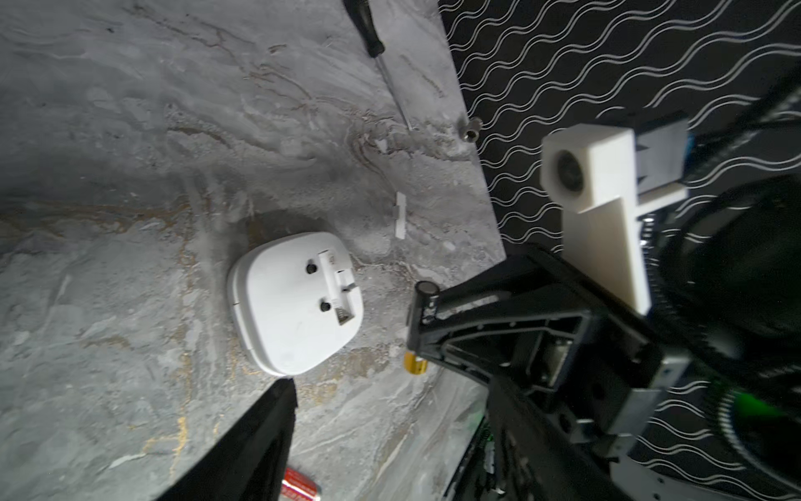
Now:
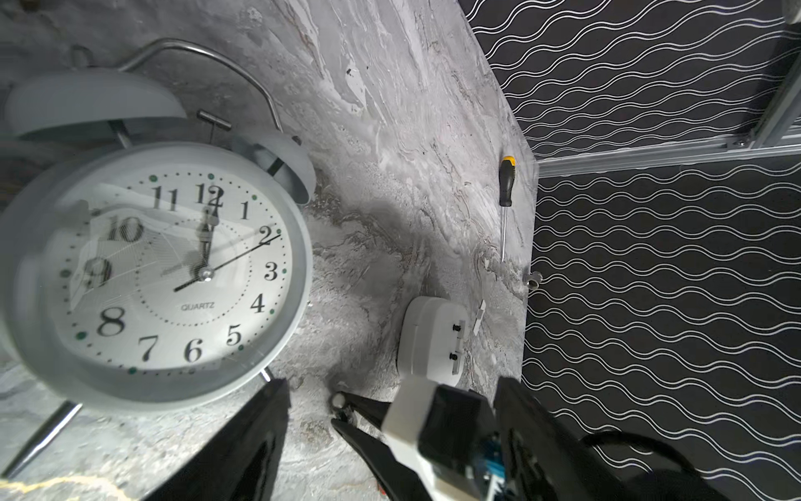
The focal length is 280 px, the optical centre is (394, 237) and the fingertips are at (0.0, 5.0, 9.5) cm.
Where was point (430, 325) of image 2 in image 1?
[246, 294]
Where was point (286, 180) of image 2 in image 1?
out of view
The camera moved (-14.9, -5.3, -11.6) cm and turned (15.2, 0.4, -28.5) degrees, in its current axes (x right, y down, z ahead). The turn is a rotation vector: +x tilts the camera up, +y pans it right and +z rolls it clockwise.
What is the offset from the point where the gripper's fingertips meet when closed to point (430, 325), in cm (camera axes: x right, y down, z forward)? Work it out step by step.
In image 1: (246, 294)
Lens distortion: small
With the camera's turn undone = (246, 294) rotated by (-15.2, -0.4, 28.5) degrees = (207, 288)
Parallax in x = 207 - 430 = -223 px
Pixels from centre = 207 - 394 = -187 px
Depth = (focal length * move right - pixels from centre * move ahead) / parallax = (280 * (-14.9) - (-187) * (-11.6)) / (-223) = (-4172 - 2169.2) / (-223) = -6341.2 / (-223) = 28.4 cm
Right of the camera ~ 3.6 cm
Down from the camera ~ 8.3 cm
From the fingertips = (right, down, depth) - fingertips = (3.6, 8.3, 28.4) - (0.0, 5.0, 9.5) = (3.6, 3.3, 18.9) cm
Is that point where the fingertips would close? no
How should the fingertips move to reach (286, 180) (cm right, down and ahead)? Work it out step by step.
In image 1: out of view, so can't triangulate
Depth ~ 15.8 cm
Right of the camera ~ -6.1 cm
Down from the camera ~ -3.0 cm
From the fingertips = (right, down, depth) - fingertips = (-6.1, -3.0, 15.8) - (0.0, 5.0, 9.5) = (-6.1, -8.0, 6.3) cm
Is that point where the fingertips would close? no
